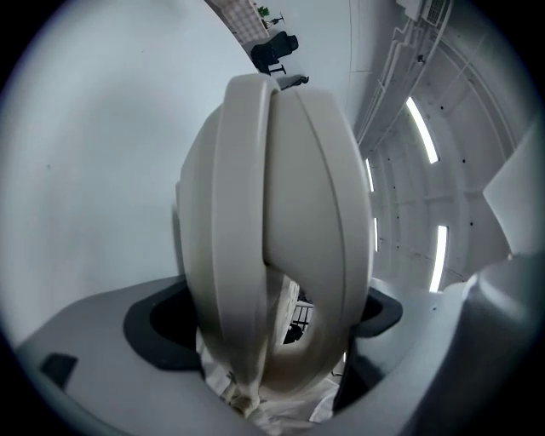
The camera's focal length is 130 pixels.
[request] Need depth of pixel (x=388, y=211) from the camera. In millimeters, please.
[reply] 3548 millimeters
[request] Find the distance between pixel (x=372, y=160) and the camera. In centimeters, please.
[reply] 403.9 centimeters
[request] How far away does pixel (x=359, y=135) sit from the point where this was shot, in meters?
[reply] 3.487 meters
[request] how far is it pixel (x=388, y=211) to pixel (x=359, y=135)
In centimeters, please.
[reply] 278.0 centimeters
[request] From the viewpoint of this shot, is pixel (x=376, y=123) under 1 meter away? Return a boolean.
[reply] False
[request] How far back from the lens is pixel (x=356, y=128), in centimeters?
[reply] 359.8 centimeters
